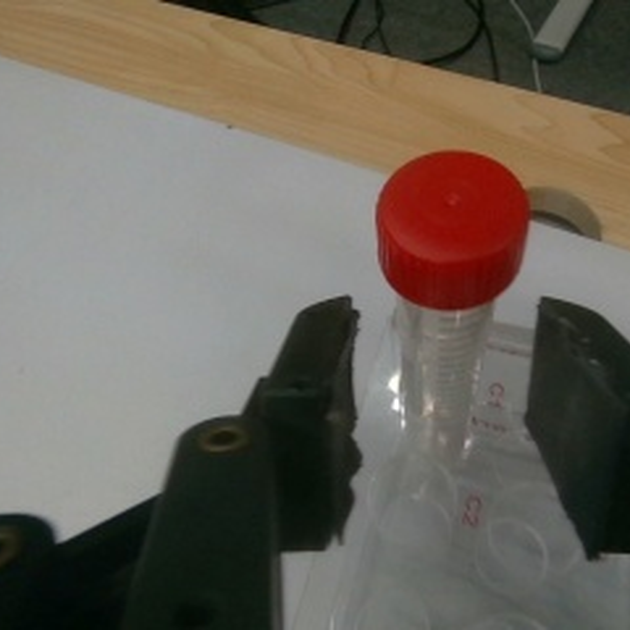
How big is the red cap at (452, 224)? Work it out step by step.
Real size ≈ 2.1 cm
Endpoints: (452, 153), (452, 308)
Size in the image = 308 - 153 = 155 px
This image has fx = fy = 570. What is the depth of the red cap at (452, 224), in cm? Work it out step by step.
Distance = focal length * real size / size in the image = 570 * 2.1 / 155 = 7.7 cm
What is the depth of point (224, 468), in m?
0.063
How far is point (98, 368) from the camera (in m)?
0.211
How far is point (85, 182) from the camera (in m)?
0.259
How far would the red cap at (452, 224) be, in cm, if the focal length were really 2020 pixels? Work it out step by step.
Distance = focal length * real size / size in the image = 2020 * 2.1 / 155 = 27.4 cm
